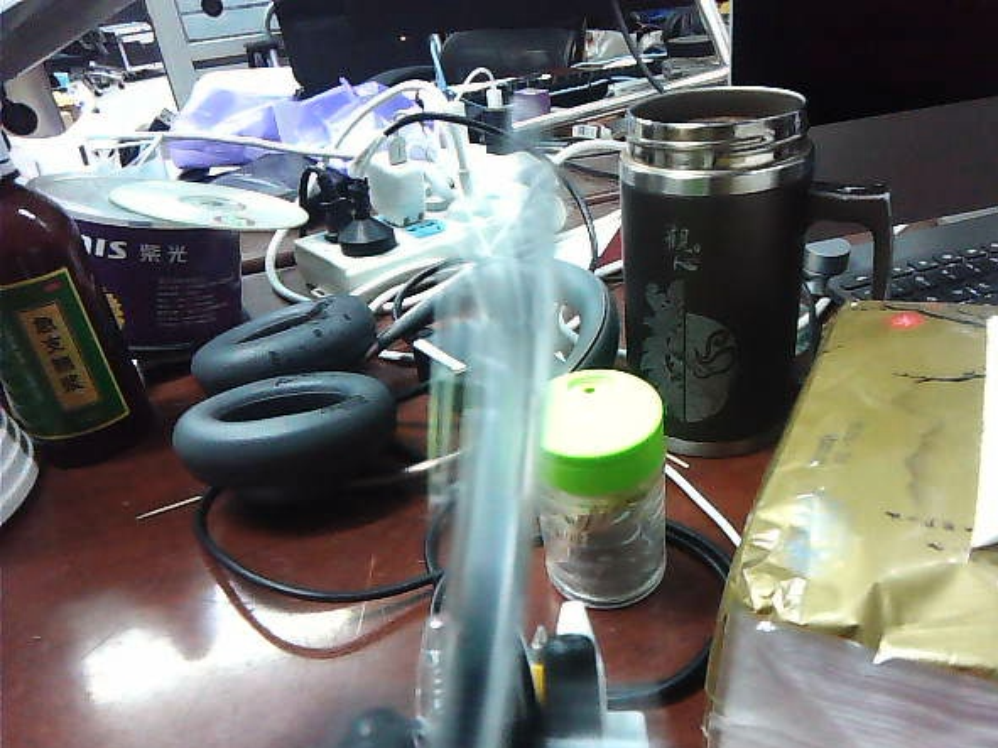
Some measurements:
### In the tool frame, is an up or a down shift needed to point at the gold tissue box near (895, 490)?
down

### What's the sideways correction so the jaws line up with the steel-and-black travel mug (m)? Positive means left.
-0.074

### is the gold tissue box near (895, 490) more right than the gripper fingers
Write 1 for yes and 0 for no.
1

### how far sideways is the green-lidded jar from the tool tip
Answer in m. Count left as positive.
-0.024

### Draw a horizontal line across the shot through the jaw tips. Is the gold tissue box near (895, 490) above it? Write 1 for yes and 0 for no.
1

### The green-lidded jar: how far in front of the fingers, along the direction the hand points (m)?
0.140

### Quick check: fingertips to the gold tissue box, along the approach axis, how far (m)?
0.094

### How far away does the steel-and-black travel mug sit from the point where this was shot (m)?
0.317

